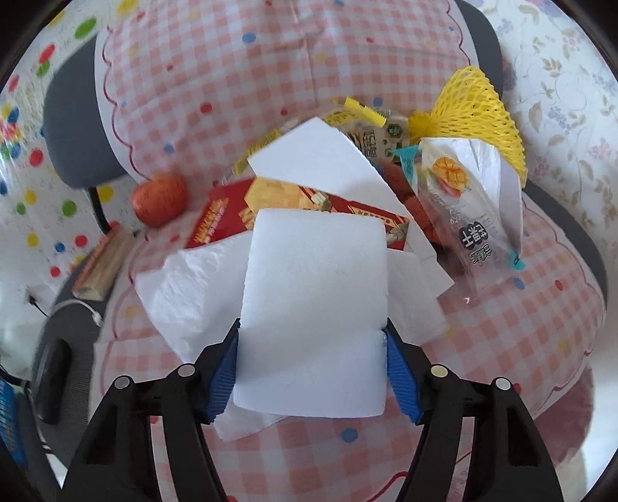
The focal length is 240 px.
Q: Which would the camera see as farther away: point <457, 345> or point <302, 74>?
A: point <302, 74>
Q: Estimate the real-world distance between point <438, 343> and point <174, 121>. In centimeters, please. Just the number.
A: 35.3
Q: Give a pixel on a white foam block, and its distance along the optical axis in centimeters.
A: <313, 277>, 10.9 cm
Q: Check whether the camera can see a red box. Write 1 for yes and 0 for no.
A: 1
